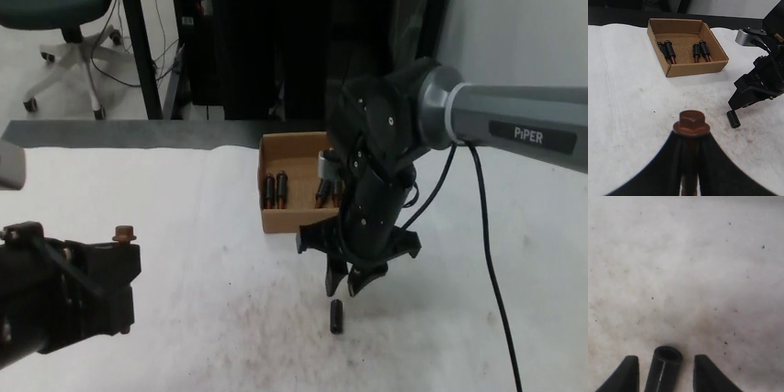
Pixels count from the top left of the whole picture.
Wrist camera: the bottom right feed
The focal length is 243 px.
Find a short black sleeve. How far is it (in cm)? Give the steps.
Position in the image: (662, 376)
Opposite edges: (648, 373), (676, 381)
Span in pixels = sqrt((676 - 648)**2 + (381 - 373)**2) = 29 px
True span ~ 1.8 cm
Distance = focal length * true span / span in pixels = 243 * 1.8 / 29 = 15.1 cm
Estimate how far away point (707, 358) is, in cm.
11.1
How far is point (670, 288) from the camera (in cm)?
14.5
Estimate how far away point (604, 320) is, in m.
0.159
